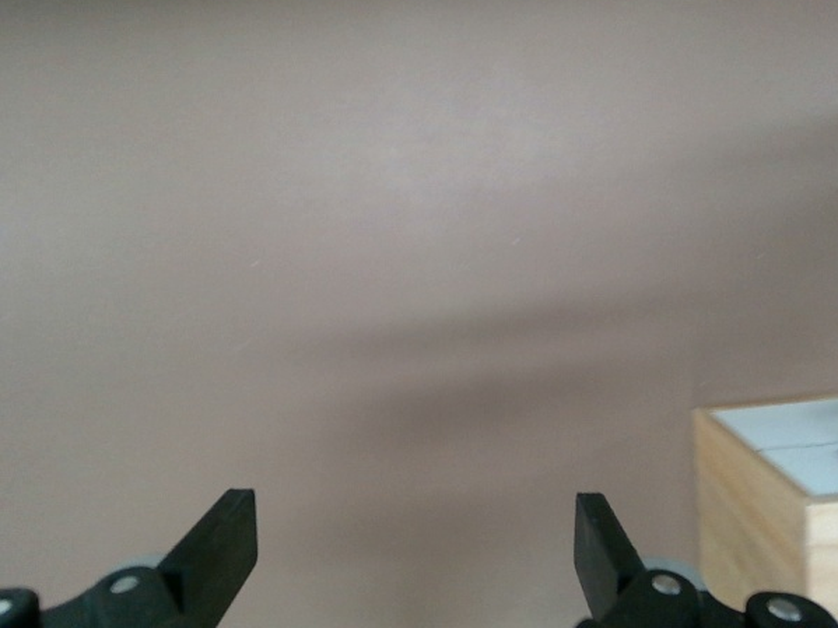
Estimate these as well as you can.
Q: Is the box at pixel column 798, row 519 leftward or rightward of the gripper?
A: Right.
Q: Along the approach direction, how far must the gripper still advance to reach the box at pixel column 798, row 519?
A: 9.1 in.
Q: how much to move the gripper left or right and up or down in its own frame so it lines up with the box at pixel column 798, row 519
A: Right 10.7 in, down 4.9 in.
